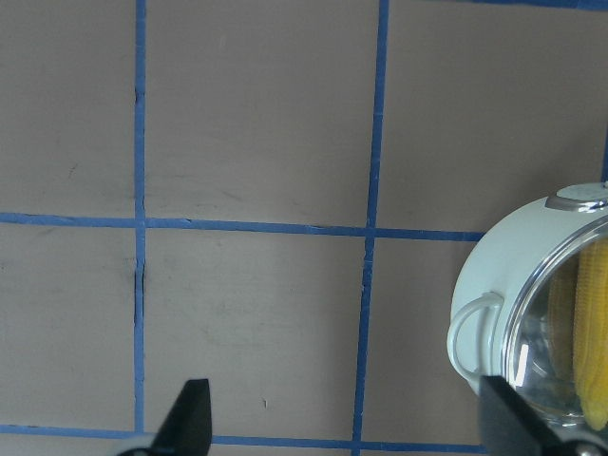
I'm aiming for the corn @ x=590, y=351: left or right from here?
Right, as far as I can tell.
Along the approach direction, how far must the gripper still advance to reach the corn @ x=590, y=351?
235 mm forward.
